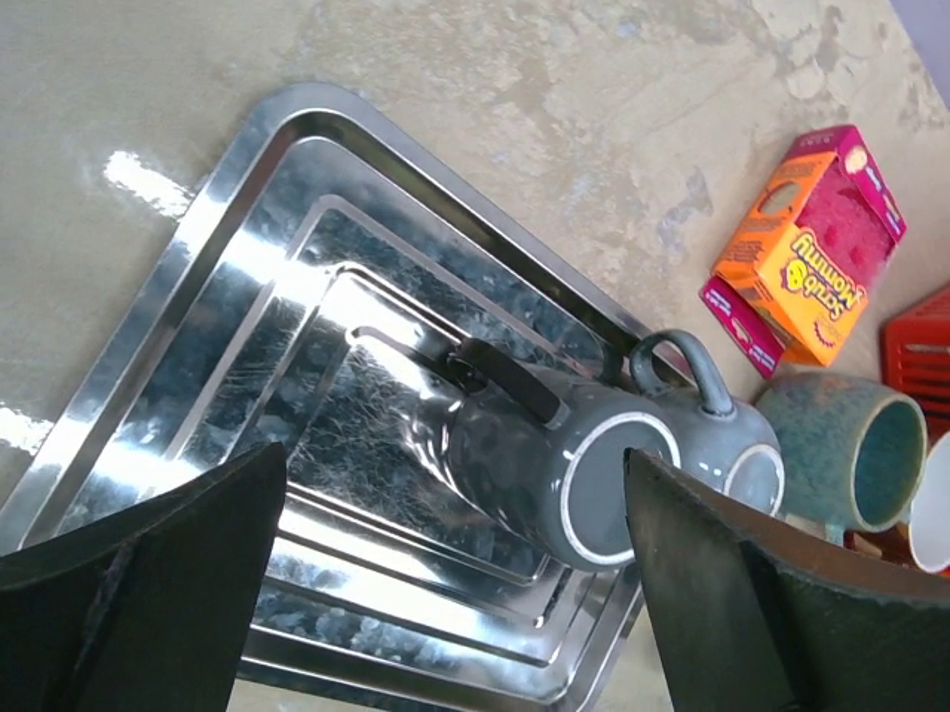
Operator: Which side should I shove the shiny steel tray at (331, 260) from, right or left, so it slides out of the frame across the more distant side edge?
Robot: left
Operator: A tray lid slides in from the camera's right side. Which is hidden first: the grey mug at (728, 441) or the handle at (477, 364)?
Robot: the grey mug
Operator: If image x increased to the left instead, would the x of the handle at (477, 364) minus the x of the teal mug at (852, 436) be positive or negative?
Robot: positive
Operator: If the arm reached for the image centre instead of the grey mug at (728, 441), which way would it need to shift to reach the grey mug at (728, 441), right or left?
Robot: right
